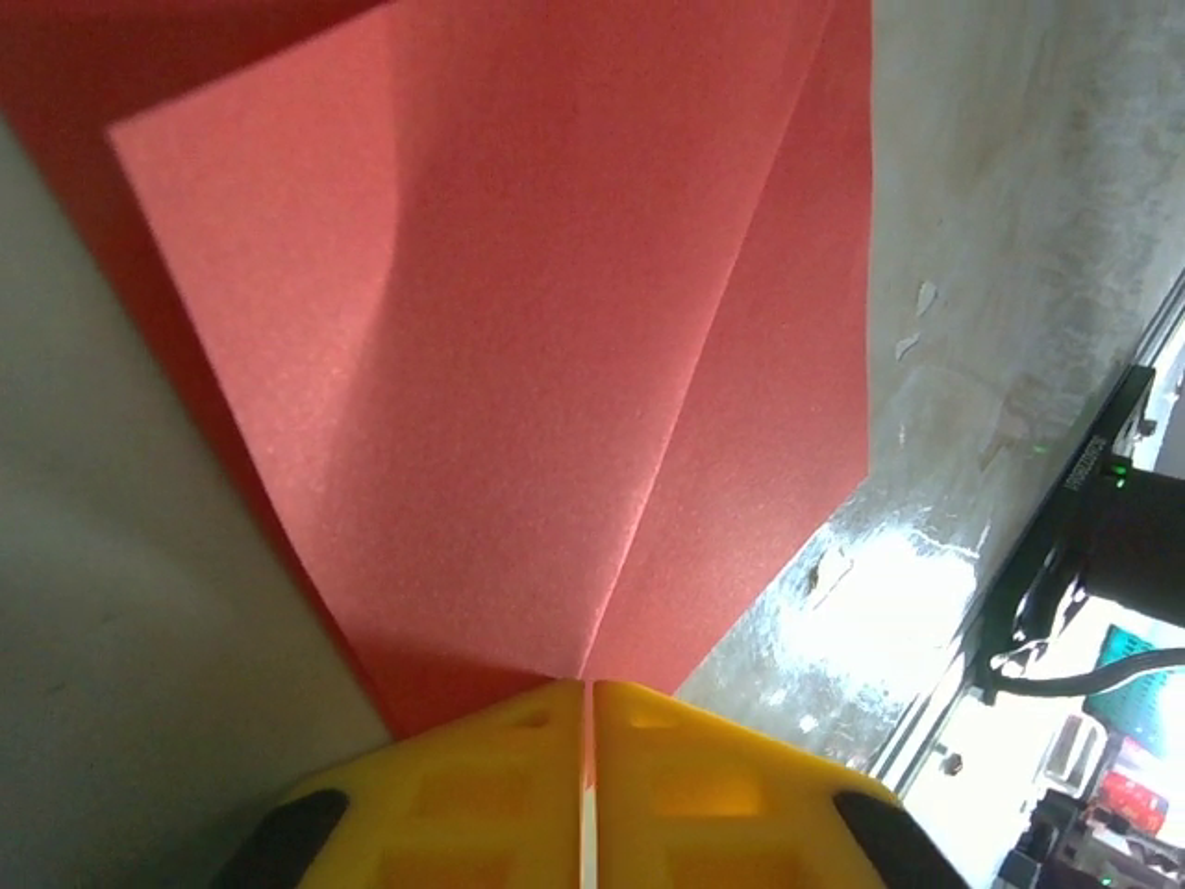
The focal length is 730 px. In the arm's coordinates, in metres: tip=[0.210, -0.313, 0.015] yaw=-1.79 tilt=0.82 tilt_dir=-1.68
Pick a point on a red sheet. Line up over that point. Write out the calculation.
Red sheet: at (515, 263)
Going straight down, the gripper lands at: (574, 708)
Error right in the picture ≈ -0.009 m
Error up in the picture ≈ 0.057 m
Picture right, in the arm's axes = (cos(yaw), sin(yaw)) = (cos(-1.79), sin(-1.79)) = (-0.217, -0.976)
Picture up, in the arm's axes = (-sin(yaw), cos(yaw)) = (0.976, -0.217)
Move = error right × picture right + error up × picture up = -0.009 × (-0.217, -0.976) + 0.057 × (0.976, -0.217) = (0.058, -0.004) m
Goal = tip + move = (0.210, -0.313) + (0.058, -0.004) = (0.268, -0.317) m
Distance to move = √(0.058² + (-0.004)²) = 0.058 m
Already lined up (within 0.02 m)? 0.058 ≥ 0.02, so no
